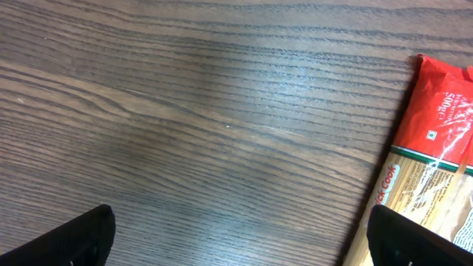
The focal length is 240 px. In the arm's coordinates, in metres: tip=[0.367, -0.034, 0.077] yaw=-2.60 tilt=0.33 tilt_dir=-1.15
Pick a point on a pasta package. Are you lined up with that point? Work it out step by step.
Pasta package: at (424, 184)
Where the gripper would land: (232, 165)
Gap right in the picture ~ 0.133 m
Gap up in the picture ~ -0.009 m
Picture right, in the arm's axes = (cos(yaw), sin(yaw)) = (cos(-2.60), sin(-2.60)) = (-0.857, -0.516)
Picture up, in the arm's axes = (-sin(yaw), cos(yaw)) = (0.516, -0.857)
Move = gap right * picture right + gap up * picture up = 0.133 * (-0.857, -0.516) + (-0.009) * (0.516, -0.857) = (-0.119, -0.061) m
Goal = tip + move = (0.367, -0.034) + (-0.119, -0.061) = (0.248, -0.095) m
Length of the move = sqrt((-0.119)**2 + (-0.061)**2) = 0.134 m
Lined up (within 0.02 m)? 0.134 >= 0.02, so no
